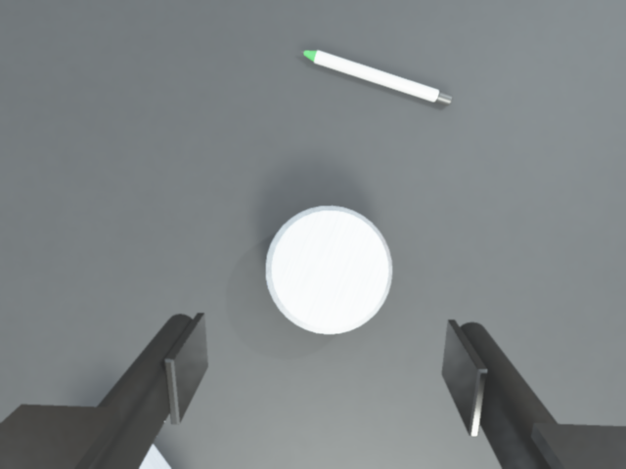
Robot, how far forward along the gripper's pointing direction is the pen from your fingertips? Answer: 222 mm
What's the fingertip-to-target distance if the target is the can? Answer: 143 mm
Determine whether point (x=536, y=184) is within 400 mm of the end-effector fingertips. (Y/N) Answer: Y
